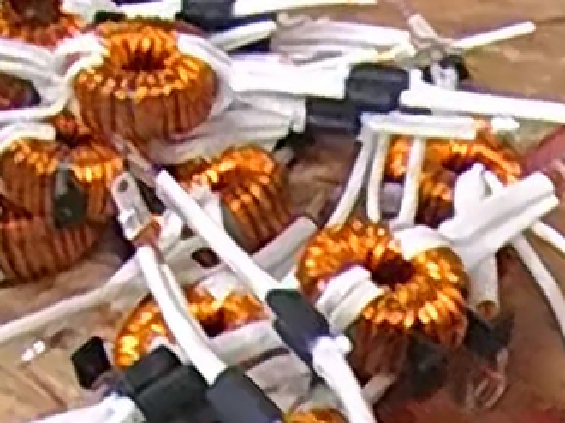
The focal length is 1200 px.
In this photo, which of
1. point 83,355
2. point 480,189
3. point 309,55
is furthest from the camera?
point 309,55

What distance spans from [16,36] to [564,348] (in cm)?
36.8

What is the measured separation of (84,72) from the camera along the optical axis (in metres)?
0.646

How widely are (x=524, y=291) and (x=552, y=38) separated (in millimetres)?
312

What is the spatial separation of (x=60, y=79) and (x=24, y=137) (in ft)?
0.129

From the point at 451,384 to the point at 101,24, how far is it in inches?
11.18

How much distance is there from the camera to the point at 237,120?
0.680 meters

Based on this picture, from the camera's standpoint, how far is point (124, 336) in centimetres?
56.3

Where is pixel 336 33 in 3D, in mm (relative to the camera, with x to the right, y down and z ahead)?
(33, -110, 739)

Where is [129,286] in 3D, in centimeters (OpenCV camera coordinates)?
(-6.8, 3.3, 53.4)

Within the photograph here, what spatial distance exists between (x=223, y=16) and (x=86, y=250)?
0.563 feet

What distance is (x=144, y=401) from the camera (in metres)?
0.483

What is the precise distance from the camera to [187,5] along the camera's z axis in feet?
2.417

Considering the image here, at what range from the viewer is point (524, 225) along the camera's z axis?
0.619 metres

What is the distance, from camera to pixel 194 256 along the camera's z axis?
2.028ft

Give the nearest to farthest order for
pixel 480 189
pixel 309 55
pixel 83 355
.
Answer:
1. pixel 83 355
2. pixel 480 189
3. pixel 309 55

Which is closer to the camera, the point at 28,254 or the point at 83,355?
the point at 83,355

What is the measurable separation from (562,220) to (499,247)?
8.9 centimetres

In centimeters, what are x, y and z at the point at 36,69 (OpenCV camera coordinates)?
(-13.6, -7.9, 66.4)

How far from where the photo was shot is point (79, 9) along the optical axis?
73.6cm

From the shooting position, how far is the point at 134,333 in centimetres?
56.7

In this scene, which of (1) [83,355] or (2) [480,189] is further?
(2) [480,189]
